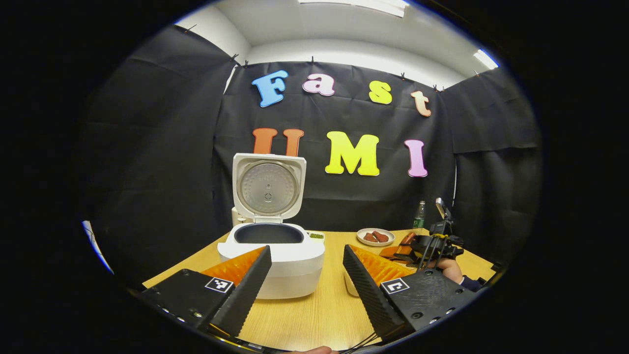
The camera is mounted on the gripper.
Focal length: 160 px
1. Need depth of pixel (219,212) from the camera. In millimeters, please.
809 mm.
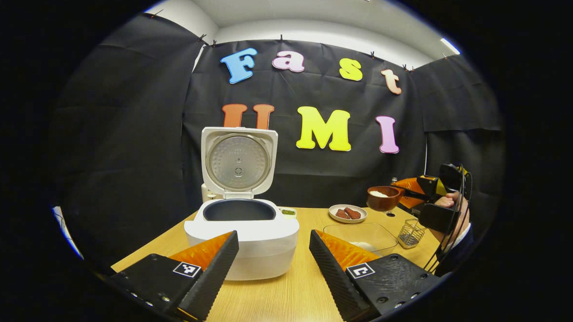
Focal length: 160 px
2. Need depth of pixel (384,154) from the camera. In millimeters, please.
825 mm.
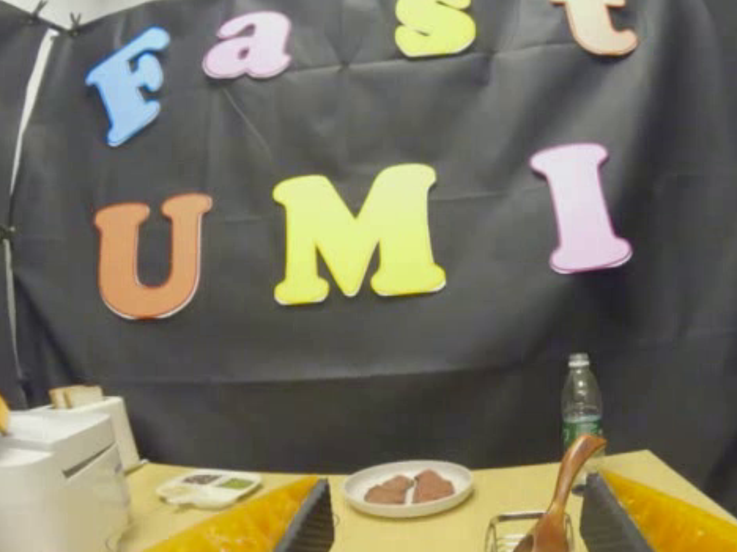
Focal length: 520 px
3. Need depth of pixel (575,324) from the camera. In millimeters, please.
916 mm.
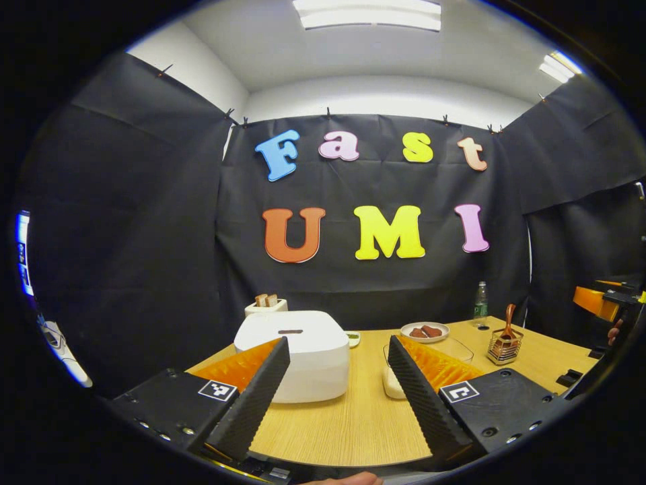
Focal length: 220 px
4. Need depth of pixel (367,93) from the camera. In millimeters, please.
1221 mm.
